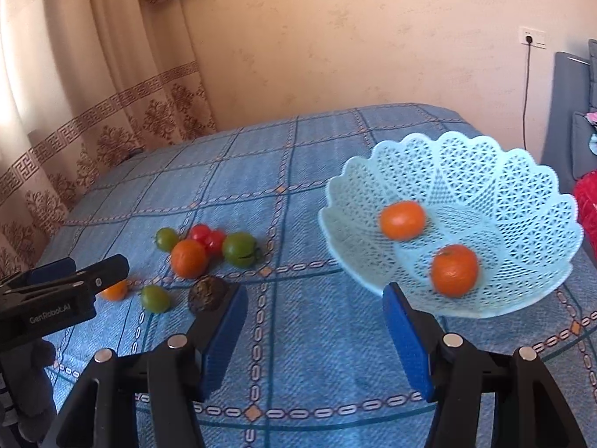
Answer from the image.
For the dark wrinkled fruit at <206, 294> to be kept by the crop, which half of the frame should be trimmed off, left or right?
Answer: Right
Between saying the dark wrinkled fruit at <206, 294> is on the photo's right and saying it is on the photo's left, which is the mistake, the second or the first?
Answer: The first
